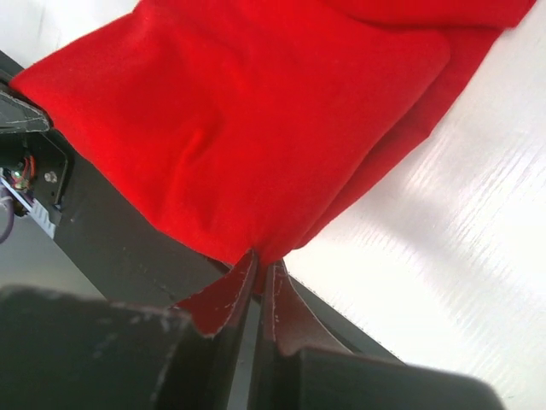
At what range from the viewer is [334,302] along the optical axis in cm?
26.5

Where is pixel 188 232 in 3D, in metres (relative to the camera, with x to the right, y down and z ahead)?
(-0.043, 0.012, 0.167)

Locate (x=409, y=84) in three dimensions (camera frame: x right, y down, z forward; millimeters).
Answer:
(73, -67, 178)

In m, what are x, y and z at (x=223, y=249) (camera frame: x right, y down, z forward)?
(-0.024, 0.019, 0.160)

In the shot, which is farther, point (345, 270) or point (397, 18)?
point (345, 270)

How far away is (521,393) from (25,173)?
1.693ft

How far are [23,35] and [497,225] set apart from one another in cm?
48.2

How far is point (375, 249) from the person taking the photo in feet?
0.79

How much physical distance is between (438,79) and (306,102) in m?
0.08

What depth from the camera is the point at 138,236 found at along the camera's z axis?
0.34 m

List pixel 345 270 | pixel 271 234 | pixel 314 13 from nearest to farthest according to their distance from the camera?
pixel 271 234 → pixel 314 13 → pixel 345 270

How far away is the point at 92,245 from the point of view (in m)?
0.38

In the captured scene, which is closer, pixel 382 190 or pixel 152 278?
pixel 382 190

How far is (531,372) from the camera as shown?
21.4 centimetres

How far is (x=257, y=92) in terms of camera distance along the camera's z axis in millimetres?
199

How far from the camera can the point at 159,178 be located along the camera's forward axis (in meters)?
0.18

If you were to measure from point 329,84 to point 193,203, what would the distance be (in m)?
0.10

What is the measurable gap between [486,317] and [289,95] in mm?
192

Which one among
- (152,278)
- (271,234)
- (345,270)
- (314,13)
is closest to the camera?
(271,234)

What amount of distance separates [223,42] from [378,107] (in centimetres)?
10.7

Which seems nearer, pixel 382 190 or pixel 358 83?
pixel 358 83

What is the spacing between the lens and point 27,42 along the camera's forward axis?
1.175ft

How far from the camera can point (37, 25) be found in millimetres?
346
